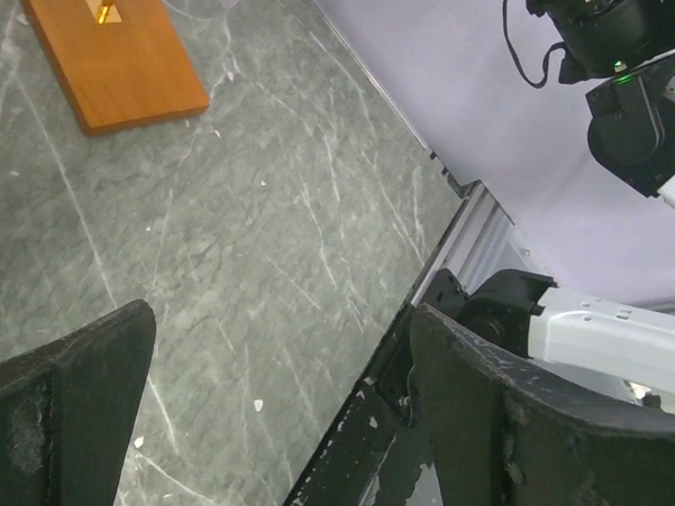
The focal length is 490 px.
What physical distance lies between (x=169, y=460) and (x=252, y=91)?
14.67 inches

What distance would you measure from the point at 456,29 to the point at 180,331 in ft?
1.651

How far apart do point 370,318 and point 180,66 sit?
32.2 centimetres

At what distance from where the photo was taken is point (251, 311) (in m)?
0.448

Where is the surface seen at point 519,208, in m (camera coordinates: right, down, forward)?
(0.273, -0.068, 0.754)

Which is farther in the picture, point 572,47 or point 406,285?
point 406,285

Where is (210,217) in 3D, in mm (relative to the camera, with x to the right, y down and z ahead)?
(-119, -34, 447)

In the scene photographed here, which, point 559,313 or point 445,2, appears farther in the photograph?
point 445,2

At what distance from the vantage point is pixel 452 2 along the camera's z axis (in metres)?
0.605

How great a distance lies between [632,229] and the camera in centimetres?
68.9

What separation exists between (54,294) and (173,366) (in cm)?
10.8

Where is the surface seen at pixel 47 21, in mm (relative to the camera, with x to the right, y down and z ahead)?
(-238, -190, 377)

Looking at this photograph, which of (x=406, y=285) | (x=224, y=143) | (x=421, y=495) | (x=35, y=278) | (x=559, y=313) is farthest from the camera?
(x=406, y=285)

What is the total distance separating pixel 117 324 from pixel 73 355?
0.84 inches

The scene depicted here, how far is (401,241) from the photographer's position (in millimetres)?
606

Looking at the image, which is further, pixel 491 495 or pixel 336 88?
pixel 336 88

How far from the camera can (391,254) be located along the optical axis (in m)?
0.588

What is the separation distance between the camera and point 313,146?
1.824 feet

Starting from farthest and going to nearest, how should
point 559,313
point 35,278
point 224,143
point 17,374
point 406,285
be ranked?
point 406,285
point 224,143
point 559,313
point 35,278
point 17,374

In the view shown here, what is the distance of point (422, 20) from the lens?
636 millimetres

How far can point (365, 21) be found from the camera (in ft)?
2.209

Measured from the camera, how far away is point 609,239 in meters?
0.715

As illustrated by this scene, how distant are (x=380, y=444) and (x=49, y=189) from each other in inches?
15.25
